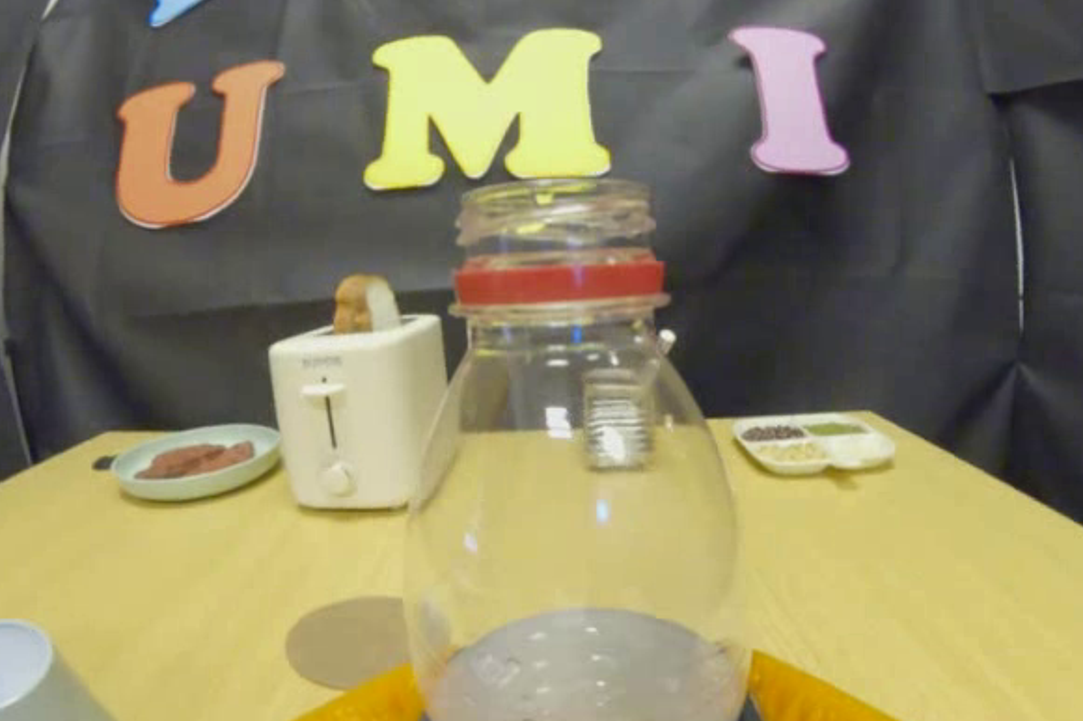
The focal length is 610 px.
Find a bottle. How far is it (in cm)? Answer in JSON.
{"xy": [578, 652], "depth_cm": 8.8}
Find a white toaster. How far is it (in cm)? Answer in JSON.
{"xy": [364, 379], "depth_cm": 45.4}
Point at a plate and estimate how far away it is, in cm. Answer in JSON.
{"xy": [828, 438], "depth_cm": 61.5}
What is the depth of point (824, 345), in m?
0.823
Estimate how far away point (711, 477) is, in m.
0.098
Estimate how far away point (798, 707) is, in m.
0.107
